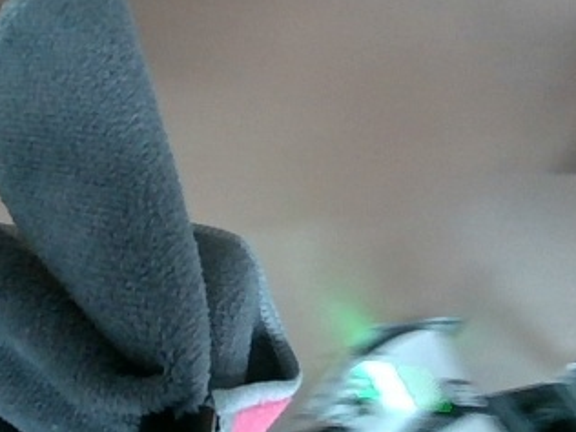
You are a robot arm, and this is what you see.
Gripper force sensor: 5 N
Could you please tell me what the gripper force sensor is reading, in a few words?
5 N

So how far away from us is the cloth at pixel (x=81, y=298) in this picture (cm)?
16.3

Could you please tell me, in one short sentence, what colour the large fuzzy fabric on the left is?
The large fuzzy fabric is grey.

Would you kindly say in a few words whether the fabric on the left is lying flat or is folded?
Folded and bunched up

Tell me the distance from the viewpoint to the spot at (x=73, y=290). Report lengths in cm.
16.4

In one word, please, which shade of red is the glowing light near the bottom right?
Green

